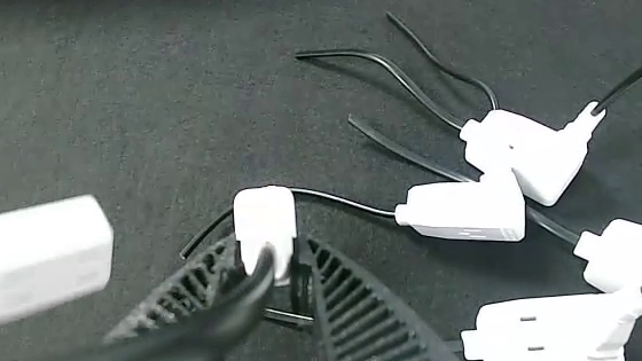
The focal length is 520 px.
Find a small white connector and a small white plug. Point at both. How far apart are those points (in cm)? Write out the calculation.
Small white connector: at (560, 338), depth ≈ 19.7 cm
Small white plug: at (631, 252), depth ≈ 20.6 cm
Difference across the image ≈ 4.5 cm
Depth difference = 20.6 - 19.7 = 0.9 cm
Total distance = √(difference across the image² + depth difference²) = √(4.5² + 0.9²) = 4.6 cm
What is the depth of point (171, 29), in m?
0.383
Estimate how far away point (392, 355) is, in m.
0.094
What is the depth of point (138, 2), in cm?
40.8
